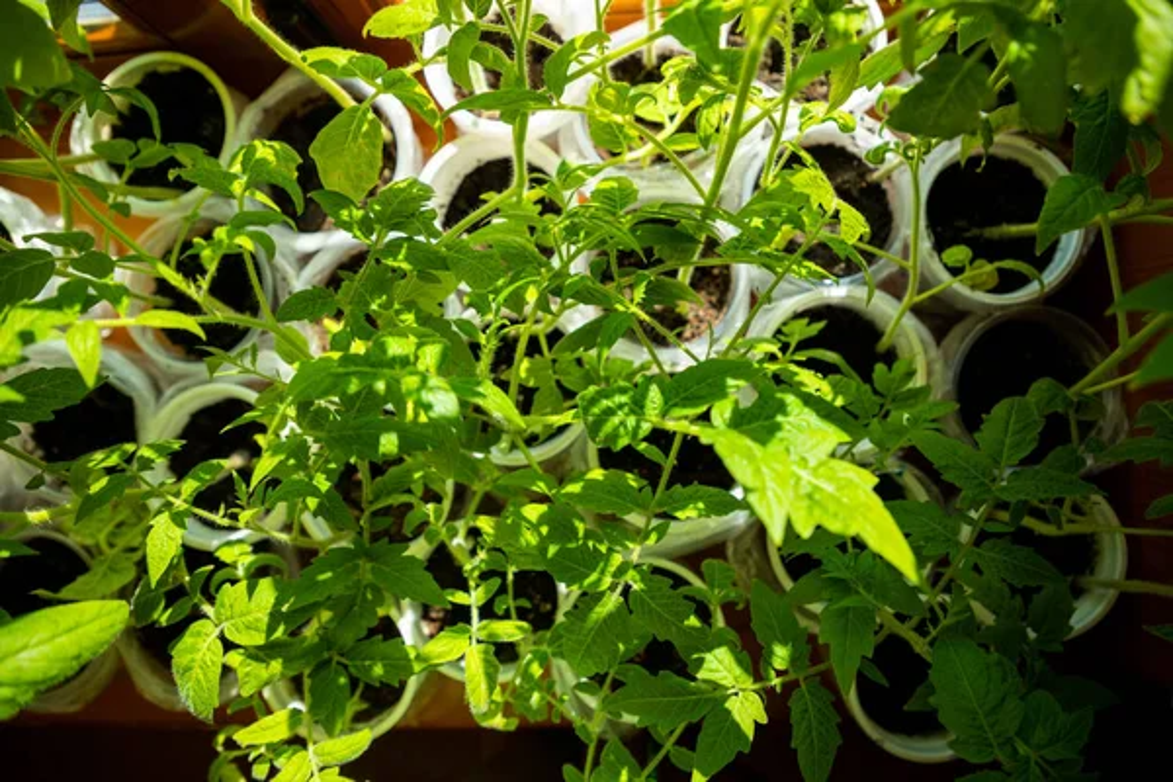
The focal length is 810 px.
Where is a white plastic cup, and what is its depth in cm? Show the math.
Location: (302, 94)
Edge pixels: (239, 130), (423, 151)
Apparent span = √((423 − 239)² + (151 − 130)²) = 185 px
Physical span ≈ 7.5 cm
Distance from the camera = focal length × physical span ÷ apparent span = 810 × 7.5 ÷ 185 = 32.8 cm
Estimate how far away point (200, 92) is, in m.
0.341
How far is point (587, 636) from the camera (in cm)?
18.0
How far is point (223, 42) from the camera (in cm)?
32.3
